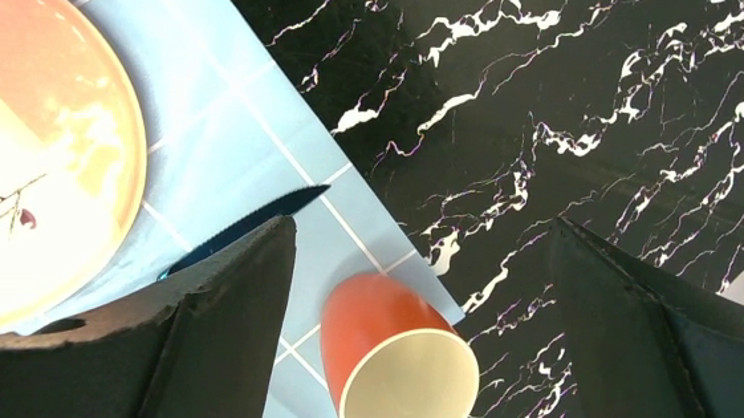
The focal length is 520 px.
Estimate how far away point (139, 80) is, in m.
0.29
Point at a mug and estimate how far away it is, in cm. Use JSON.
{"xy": [401, 381], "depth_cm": 32.9}
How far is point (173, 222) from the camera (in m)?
0.31
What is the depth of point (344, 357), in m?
0.29
